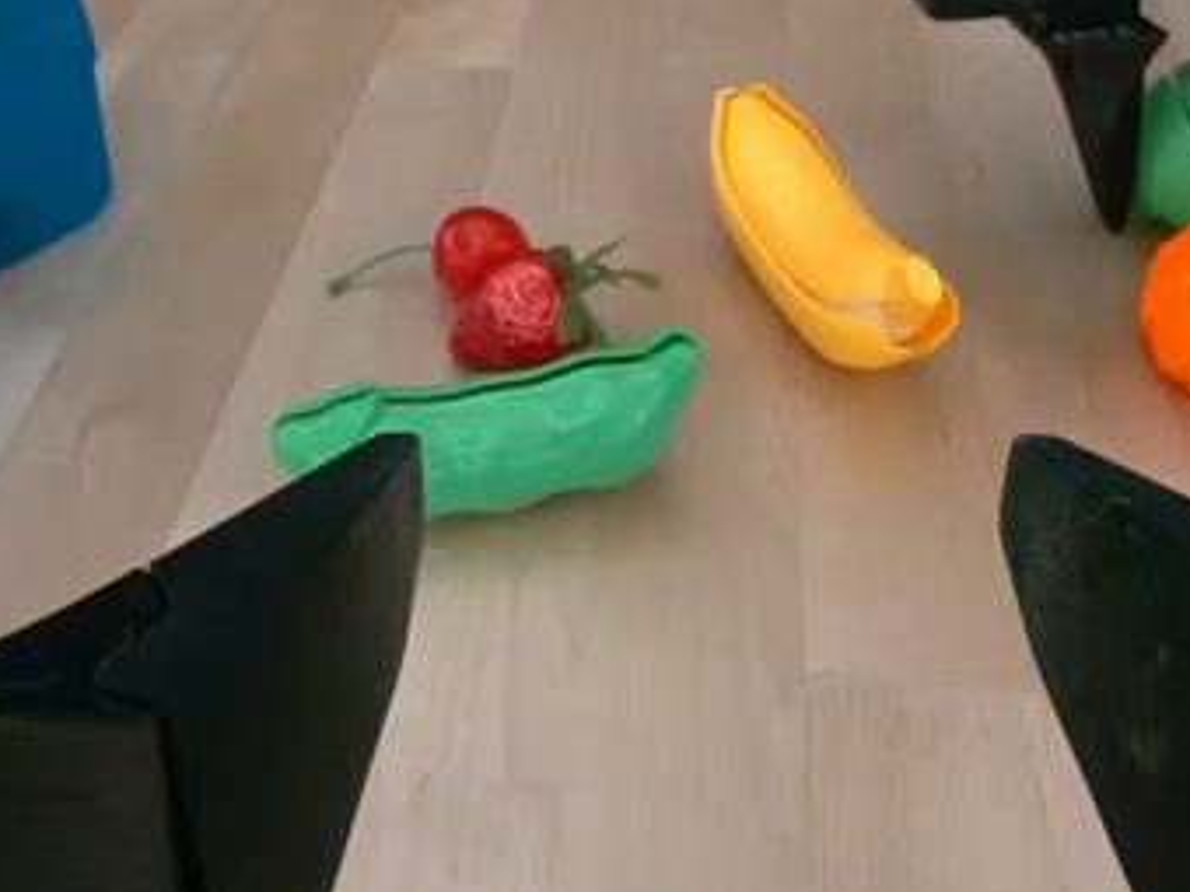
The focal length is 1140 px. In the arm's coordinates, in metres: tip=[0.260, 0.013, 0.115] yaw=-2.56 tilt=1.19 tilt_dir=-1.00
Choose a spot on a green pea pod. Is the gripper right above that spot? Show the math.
Green pea pod: at (554, 428)
Spot straight below the gripper: below the picture
Error right in the picture ≈ -0.019 m
Error up in the picture ≈ 0.089 m
Picture right, in the arm's axes = (cos(yaw), sin(yaw)) = (cos(-2.56), sin(-2.56)) = (-0.836, -0.549)
Picture up, in the arm's axes = (-sin(yaw), cos(yaw)) = (0.549, -0.836)
Move = error right × picture right + error up × picture up = -0.019 × (-0.836, -0.549) + 0.089 × (0.549, -0.836) = (0.065, -0.064) m
New position = tip + move = (0.260, 0.013) + (0.065, -0.064) = (0.325, -0.051) m
Distance to move = √(0.065² + (-0.064)²) = 0.091 m
Lined up (within 0.02 m)? 0.091 ≥ 0.02, so no
